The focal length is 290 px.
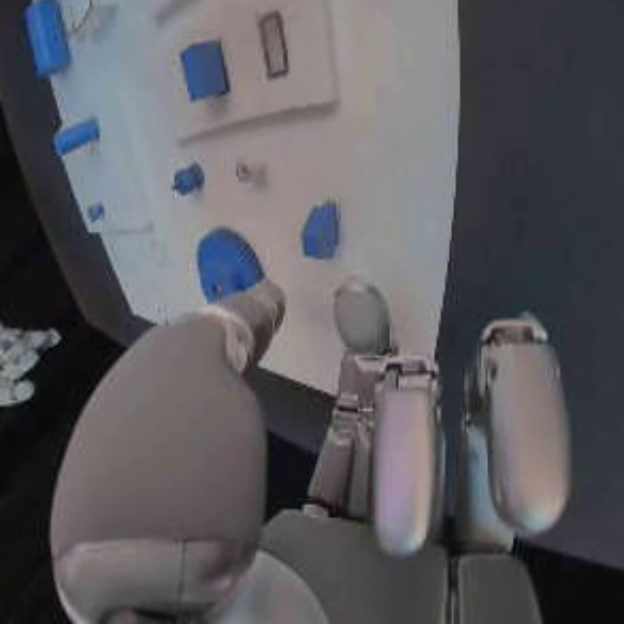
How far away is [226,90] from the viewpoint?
0.131m

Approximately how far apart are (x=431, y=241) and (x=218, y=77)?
0.409ft

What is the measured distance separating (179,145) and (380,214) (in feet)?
0.453

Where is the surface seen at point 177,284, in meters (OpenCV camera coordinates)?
(-0.127, -0.023, 0.254)

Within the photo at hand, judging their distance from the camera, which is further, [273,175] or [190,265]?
[190,265]

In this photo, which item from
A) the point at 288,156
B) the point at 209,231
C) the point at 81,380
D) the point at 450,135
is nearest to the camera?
the point at 450,135

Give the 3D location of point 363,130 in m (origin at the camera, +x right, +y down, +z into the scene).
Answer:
(0.024, -0.068, 0.124)

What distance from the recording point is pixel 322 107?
0.127 meters

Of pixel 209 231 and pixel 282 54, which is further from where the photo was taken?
pixel 209 231

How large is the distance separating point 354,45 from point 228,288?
13.7 cm

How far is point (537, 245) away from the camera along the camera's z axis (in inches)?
4.28

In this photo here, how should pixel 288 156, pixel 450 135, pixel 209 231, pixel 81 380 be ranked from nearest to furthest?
1. pixel 450 135
2. pixel 288 156
3. pixel 209 231
4. pixel 81 380

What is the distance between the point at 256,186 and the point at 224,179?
0.083 ft

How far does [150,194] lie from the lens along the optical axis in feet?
0.688

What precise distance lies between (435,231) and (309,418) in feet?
0.600

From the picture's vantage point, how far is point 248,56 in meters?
0.120

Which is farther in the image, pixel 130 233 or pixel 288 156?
pixel 130 233

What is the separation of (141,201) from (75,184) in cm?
14.0

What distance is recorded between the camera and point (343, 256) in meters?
0.161

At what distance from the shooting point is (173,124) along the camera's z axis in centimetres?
16.3

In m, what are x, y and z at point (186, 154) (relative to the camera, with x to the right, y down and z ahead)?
(-0.084, -0.088, 0.175)

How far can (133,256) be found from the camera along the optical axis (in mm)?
274

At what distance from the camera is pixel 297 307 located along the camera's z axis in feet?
0.641
